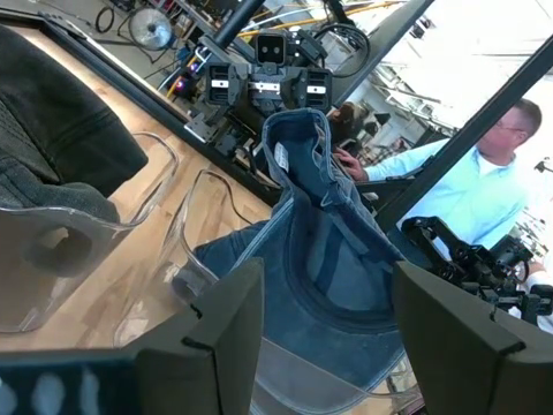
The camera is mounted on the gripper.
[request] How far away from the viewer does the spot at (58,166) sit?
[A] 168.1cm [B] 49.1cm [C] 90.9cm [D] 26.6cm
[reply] [D] 26.6cm
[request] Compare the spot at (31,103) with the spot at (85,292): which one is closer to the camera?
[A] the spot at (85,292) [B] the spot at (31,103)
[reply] [B] the spot at (31,103)
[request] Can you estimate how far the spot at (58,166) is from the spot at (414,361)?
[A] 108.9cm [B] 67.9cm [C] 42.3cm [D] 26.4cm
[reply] [D] 26.4cm
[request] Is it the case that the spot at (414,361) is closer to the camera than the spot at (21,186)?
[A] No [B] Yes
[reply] [B] Yes
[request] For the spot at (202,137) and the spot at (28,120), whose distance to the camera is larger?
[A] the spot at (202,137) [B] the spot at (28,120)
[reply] [A] the spot at (202,137)
